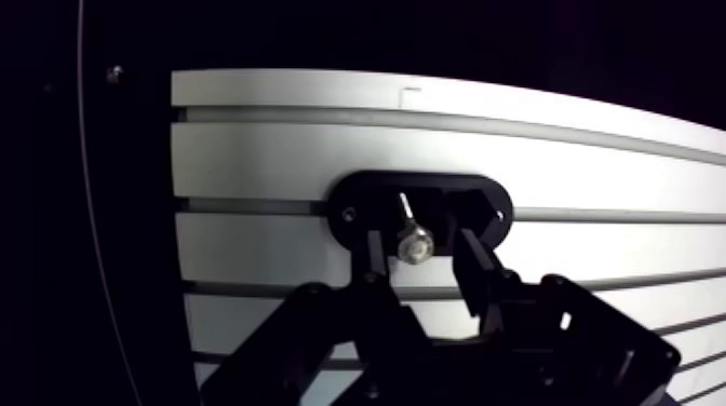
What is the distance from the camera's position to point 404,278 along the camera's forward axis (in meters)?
0.236

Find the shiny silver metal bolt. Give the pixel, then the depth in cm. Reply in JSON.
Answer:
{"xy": [413, 247], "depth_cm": 18.1}

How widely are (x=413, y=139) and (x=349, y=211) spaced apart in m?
0.051

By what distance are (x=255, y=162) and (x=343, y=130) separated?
0.049 metres

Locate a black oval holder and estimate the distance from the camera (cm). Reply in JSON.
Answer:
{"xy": [443, 194], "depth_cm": 21.9}

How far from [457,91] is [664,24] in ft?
0.594

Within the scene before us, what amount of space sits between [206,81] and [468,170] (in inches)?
5.94

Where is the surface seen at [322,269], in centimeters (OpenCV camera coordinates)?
(-1.4, 3.5, 23.2)

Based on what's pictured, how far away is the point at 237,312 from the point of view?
0.771ft

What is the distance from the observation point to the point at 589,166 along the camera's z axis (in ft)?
0.749

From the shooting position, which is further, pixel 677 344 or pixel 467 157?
pixel 677 344

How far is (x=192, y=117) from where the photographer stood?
0.215 metres

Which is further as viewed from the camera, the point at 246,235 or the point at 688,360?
the point at 688,360

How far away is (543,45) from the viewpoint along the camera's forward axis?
0.212m

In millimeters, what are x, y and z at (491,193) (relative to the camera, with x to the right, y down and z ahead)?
(80, -7, 221)

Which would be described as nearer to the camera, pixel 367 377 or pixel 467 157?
pixel 367 377

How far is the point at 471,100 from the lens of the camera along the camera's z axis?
216mm

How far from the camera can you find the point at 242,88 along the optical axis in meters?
0.207

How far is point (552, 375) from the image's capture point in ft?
0.261
